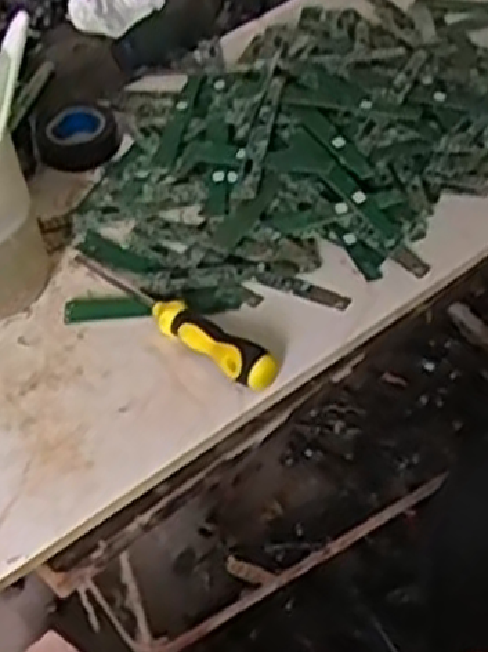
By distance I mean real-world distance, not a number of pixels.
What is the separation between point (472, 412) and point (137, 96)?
1.560ft

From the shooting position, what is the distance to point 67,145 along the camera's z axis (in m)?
0.676

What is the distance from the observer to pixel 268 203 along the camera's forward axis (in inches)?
24.29

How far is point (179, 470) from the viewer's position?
0.514 metres

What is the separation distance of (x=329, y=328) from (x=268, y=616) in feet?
1.393

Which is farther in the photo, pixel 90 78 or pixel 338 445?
pixel 338 445

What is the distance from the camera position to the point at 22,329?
0.580m

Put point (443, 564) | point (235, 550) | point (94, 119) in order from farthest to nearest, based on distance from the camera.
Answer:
1. point (235, 550)
2. point (94, 119)
3. point (443, 564)

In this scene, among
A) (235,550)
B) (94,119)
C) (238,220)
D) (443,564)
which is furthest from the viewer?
(235,550)

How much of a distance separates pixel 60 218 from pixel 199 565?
43.3cm

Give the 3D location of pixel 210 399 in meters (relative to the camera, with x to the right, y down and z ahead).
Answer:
(-0.017, 0.039, 0.535)

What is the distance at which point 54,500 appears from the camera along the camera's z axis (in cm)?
49.8

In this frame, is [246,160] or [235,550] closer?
[246,160]

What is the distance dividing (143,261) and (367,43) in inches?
8.83

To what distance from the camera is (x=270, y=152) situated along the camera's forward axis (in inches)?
24.58

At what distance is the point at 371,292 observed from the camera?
579 mm

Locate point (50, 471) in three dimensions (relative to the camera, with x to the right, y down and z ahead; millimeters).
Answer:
(-97, 73, 509)

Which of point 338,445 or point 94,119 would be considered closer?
point 94,119

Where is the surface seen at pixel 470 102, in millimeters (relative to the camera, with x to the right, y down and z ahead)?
(140, -136, 657)

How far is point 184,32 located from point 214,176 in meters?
0.180

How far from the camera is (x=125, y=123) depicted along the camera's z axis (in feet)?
2.261

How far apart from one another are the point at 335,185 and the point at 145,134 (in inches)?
5.72

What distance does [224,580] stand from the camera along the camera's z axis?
0.936m
